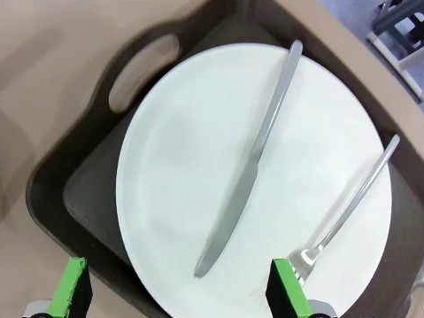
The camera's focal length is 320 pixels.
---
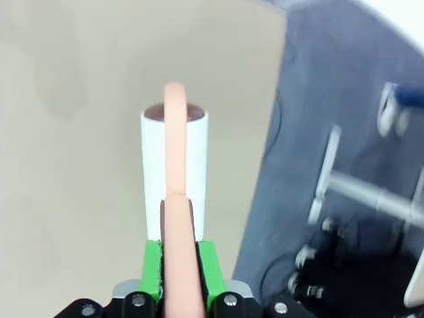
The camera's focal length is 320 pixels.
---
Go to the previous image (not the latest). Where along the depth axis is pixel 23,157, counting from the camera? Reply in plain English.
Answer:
Seen from the camera, pixel 23,157 lies at a depth of 23.0 cm.
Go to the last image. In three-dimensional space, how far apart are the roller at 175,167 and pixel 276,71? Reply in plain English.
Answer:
The distance separating the roller at 175,167 and pixel 276,71 is roughly 32.6 cm.
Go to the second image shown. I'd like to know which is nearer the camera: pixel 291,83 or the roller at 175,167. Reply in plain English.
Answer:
Of pixel 291,83 and the roller at 175,167, nearest the camera position is the roller at 175,167.
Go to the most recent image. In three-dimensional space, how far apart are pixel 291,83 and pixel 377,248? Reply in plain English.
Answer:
The 3D distance between pixel 291,83 and pixel 377,248 comes to 128.1 cm.
